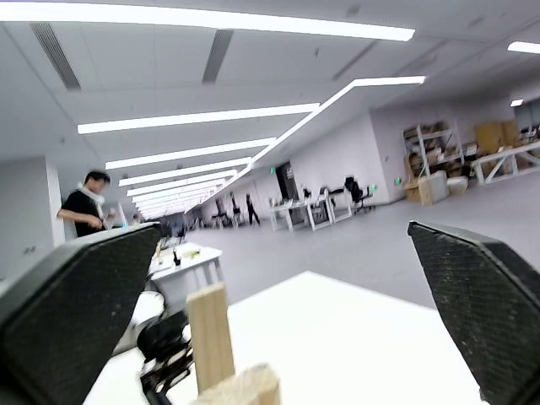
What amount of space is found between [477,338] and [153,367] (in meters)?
0.340

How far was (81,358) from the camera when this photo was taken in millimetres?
59

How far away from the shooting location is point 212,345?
9.81 inches

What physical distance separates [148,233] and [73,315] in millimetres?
34

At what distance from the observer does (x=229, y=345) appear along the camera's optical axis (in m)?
0.253

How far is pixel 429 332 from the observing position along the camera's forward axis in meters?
0.462

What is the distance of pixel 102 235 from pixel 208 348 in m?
0.217

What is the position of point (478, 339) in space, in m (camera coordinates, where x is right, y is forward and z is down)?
(0.051, 0.065, 0.032)

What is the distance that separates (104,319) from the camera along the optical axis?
0.067 meters

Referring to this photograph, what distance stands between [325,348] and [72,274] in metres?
0.525

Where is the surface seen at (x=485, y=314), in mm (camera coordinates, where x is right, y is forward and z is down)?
(50, 62, 24)

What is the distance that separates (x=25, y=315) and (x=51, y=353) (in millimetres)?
11

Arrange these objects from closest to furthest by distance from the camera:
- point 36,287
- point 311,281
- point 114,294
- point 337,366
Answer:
point 36,287 < point 114,294 < point 337,366 < point 311,281

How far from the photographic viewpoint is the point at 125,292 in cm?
7.5

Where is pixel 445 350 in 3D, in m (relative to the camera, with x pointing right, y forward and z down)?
(0.267, 0.411, 0.218)

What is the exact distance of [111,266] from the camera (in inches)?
2.74

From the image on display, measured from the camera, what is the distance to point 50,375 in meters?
0.050

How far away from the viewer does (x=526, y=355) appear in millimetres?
52

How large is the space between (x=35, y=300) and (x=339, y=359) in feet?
1.650

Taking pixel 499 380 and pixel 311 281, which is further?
pixel 311 281

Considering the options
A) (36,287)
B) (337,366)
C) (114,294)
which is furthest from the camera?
(337,366)

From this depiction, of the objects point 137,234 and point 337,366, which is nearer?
point 137,234
